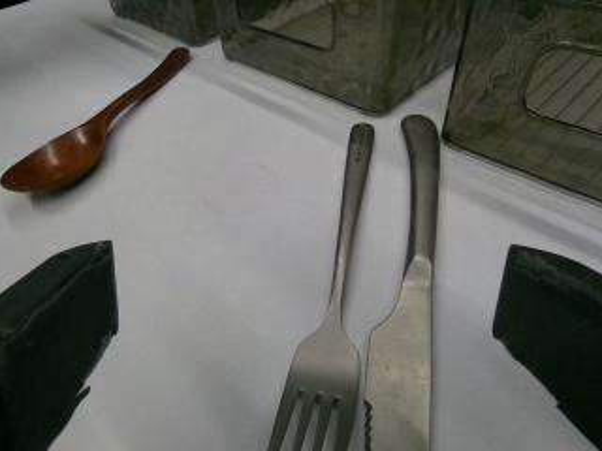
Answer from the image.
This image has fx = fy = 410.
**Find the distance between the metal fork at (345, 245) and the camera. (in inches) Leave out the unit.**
6.9

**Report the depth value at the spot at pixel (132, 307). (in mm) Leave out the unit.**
162

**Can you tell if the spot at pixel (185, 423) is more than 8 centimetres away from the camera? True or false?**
true

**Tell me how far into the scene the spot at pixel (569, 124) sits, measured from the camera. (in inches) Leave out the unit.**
7.0

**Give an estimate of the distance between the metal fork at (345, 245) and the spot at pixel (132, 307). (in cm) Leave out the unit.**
9.2

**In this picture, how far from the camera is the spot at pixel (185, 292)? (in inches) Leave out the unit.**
6.6

